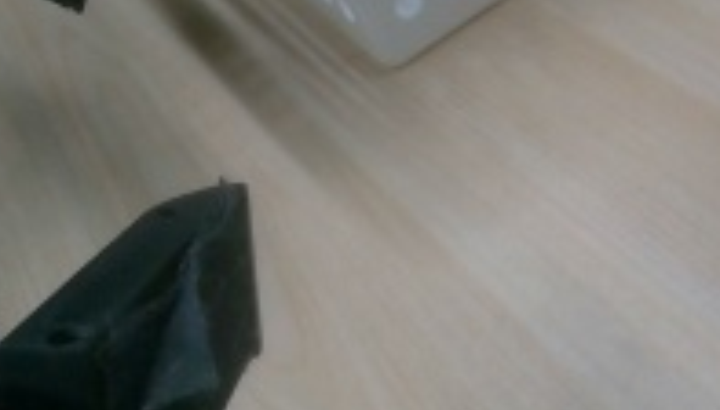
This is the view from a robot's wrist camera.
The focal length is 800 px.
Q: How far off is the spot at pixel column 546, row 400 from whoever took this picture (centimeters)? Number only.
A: 17.1
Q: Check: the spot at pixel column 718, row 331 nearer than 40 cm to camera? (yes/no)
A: Yes.
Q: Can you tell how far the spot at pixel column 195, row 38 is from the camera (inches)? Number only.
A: 11.9
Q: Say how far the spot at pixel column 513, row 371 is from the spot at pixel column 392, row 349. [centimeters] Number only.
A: 3.1
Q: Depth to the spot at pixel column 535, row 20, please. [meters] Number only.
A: 0.246
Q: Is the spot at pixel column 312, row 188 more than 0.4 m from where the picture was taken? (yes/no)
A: No.
